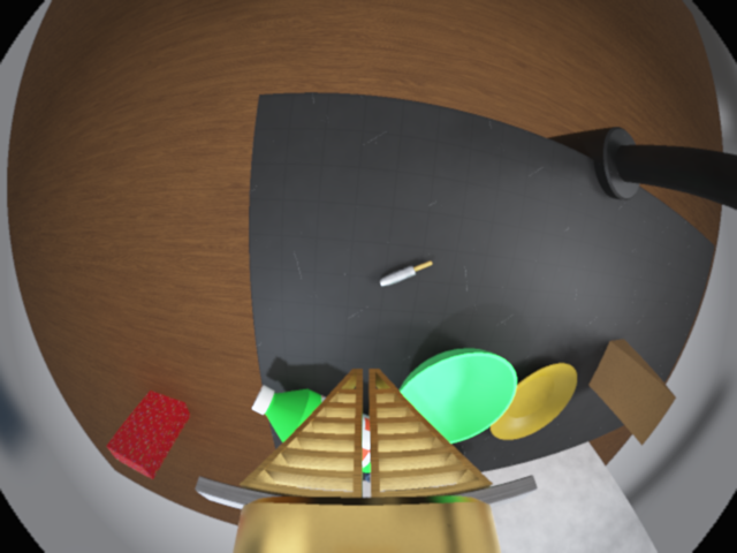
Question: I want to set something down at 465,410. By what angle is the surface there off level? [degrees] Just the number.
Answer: 46

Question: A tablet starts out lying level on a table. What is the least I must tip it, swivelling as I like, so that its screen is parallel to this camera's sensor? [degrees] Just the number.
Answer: 19

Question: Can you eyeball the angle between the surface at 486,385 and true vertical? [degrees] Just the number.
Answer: 47

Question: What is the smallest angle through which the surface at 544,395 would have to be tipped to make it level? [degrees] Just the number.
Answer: 1

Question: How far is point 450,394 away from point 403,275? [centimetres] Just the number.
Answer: 17

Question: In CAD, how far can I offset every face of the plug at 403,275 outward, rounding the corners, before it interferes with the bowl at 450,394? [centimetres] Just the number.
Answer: 8

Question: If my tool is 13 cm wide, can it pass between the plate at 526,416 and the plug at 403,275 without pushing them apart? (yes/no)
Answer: yes

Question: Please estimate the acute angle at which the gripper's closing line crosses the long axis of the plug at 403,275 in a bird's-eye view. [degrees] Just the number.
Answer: 23

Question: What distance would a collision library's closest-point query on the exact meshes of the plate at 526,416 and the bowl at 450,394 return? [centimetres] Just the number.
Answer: 2

